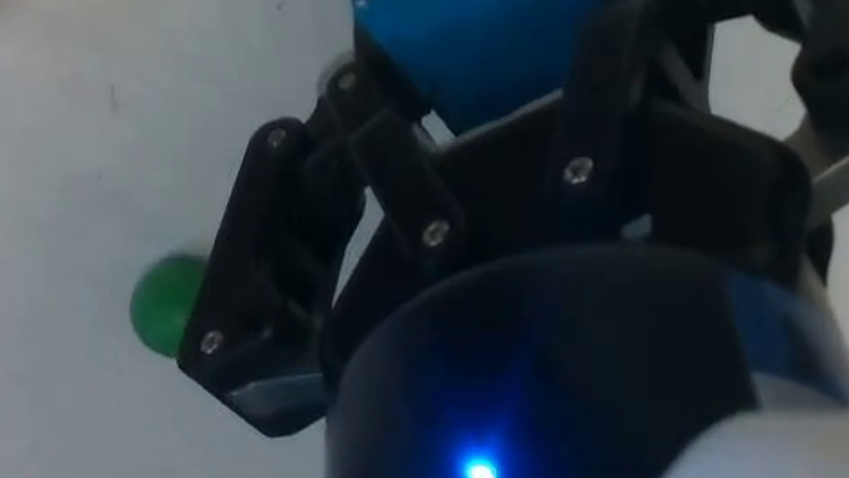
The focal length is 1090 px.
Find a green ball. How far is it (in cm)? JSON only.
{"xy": [166, 293], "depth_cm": 47.5}
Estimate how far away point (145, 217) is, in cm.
48.4
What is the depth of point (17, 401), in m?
0.58
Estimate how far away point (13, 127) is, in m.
0.45
